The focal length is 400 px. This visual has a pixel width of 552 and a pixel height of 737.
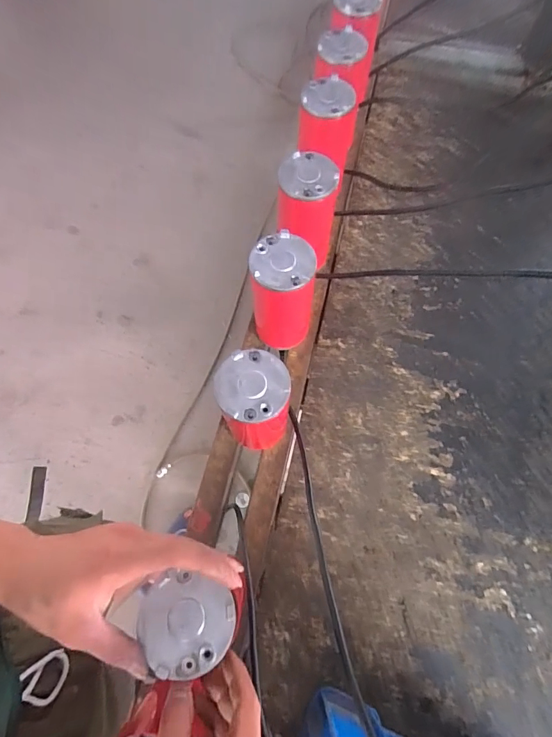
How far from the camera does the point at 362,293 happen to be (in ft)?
2.06

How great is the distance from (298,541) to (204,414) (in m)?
0.94

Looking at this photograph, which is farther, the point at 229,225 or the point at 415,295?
the point at 229,225

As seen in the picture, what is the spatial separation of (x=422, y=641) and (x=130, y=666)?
33.7cm

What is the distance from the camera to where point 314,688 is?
440 millimetres

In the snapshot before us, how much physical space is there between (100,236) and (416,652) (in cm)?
187.4

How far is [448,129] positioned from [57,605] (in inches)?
37.40

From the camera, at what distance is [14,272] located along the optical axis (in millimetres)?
1700

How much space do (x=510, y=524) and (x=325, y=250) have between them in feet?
1.54

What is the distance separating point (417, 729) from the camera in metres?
0.43

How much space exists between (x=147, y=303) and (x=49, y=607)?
1.41 metres

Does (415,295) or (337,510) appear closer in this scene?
(337,510)

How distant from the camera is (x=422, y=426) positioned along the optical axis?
550mm

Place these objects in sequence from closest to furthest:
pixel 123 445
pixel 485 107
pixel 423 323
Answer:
pixel 423 323 → pixel 485 107 → pixel 123 445

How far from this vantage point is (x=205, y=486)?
0.53m

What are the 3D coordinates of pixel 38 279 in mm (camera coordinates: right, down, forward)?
(-995, -375, 1658)

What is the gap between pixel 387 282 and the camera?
63.6 cm

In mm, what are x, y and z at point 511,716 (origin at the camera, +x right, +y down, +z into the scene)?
(257, 378, 430)

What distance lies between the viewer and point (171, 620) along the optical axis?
0.31m

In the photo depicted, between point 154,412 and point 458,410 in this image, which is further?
point 154,412

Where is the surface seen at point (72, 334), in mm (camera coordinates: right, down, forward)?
(-781, -129, 1518)

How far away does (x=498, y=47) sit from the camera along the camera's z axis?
86.4cm

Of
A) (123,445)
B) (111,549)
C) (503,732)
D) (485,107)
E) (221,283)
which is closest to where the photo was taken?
(111,549)
